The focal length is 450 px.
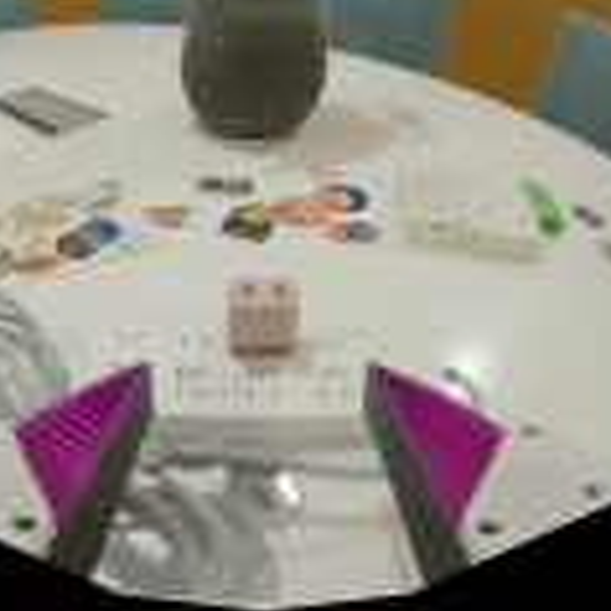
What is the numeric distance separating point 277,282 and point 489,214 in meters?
0.269

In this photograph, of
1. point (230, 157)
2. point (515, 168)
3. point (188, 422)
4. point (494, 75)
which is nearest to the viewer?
point (188, 422)

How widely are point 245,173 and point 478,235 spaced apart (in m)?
0.267

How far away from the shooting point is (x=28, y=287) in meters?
0.328

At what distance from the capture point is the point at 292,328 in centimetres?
26.1

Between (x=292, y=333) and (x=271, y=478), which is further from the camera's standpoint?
(x=292, y=333)

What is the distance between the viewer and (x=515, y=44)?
6.330 ft

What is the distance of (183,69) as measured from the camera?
0.506 metres

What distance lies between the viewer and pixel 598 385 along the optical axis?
30.7 cm

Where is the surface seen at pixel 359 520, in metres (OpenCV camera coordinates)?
(0.032, 0.124, 0.235)

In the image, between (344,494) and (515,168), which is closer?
(344,494)

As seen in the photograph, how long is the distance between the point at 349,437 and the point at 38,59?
1145 mm

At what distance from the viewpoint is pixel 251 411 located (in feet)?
0.804

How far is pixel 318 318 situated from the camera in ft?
1.144

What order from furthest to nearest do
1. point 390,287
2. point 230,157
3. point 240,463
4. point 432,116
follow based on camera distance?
point 432,116
point 230,157
point 390,287
point 240,463

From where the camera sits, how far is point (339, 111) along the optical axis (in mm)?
682

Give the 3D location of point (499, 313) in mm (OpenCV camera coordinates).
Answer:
(166, 14, 365)

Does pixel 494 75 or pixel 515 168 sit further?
pixel 494 75

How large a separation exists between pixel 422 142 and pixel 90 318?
0.509 metres

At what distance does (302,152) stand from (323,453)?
404mm

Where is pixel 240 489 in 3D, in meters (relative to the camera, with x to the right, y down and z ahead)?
(-0.030, 0.095, 0.216)

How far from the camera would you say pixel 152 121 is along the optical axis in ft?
1.947

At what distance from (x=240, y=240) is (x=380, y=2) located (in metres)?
1.217
